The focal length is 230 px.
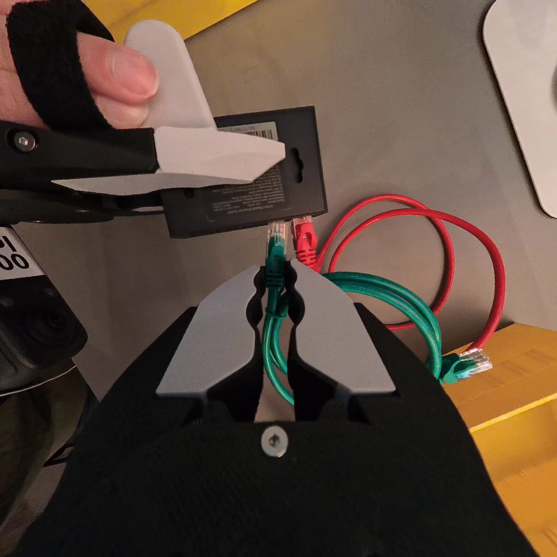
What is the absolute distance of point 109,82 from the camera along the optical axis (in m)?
0.079

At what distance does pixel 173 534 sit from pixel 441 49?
37.5 cm

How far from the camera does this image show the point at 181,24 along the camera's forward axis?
214 mm

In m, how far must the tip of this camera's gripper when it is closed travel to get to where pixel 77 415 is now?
0.496

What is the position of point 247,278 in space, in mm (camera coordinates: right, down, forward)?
(-15, 0, 112)

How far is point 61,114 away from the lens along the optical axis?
7.9 centimetres

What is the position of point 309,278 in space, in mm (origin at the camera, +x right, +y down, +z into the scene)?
(15, 0, 111)

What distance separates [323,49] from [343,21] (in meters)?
0.031

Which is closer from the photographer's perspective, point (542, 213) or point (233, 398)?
point (233, 398)

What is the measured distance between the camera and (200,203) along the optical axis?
0.116 metres

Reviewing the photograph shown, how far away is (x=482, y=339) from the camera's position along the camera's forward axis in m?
0.203

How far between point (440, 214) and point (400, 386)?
241 millimetres

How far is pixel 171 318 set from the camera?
0.277 m

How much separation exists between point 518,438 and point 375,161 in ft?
1.238

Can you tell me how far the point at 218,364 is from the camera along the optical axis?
2.80 inches

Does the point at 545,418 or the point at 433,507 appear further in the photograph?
the point at 545,418

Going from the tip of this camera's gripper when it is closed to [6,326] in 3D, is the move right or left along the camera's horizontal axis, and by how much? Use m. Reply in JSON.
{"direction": "left", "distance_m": 0.121}

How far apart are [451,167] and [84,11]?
11.82 inches

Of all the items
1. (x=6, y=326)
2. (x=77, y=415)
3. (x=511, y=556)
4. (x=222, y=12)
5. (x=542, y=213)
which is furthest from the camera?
(x=77, y=415)

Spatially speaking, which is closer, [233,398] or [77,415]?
[233,398]

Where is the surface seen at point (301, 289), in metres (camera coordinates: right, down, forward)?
(0.010, 0.005, 0.104)

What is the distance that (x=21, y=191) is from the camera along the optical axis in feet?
0.297

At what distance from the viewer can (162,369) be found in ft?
0.229

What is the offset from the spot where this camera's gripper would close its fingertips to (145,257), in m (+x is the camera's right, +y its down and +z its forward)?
(-0.150, -0.017, 0.122)

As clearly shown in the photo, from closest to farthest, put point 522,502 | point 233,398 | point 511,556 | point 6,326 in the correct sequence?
point 511,556 < point 233,398 < point 6,326 < point 522,502

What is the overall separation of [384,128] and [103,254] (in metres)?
0.337

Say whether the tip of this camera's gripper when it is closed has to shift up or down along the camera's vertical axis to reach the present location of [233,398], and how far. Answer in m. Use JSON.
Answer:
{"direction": "down", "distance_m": 0.043}
